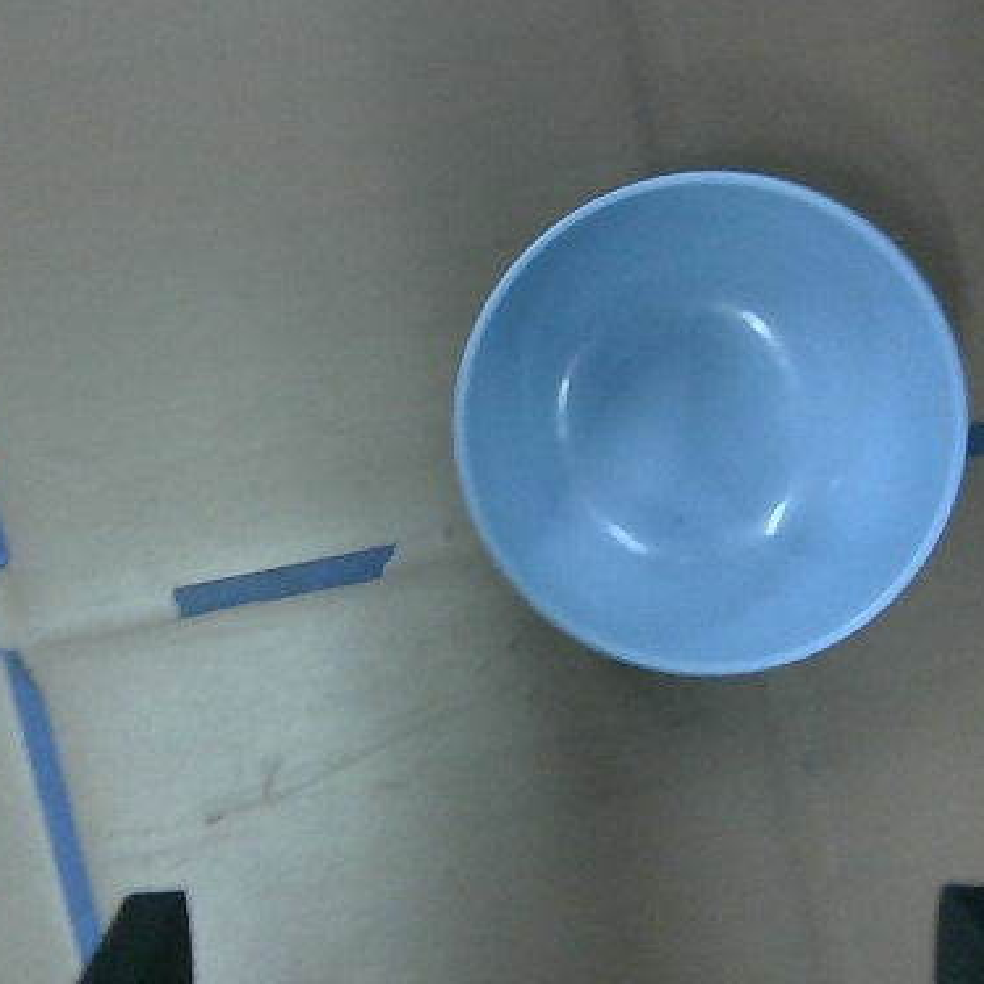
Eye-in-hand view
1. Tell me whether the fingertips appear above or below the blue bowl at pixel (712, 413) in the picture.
Below.
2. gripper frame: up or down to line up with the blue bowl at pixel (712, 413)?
Up.
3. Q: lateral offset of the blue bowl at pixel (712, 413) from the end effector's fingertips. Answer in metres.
0.063 metres right.
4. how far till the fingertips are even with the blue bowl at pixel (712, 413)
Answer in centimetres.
23.6 centimetres.
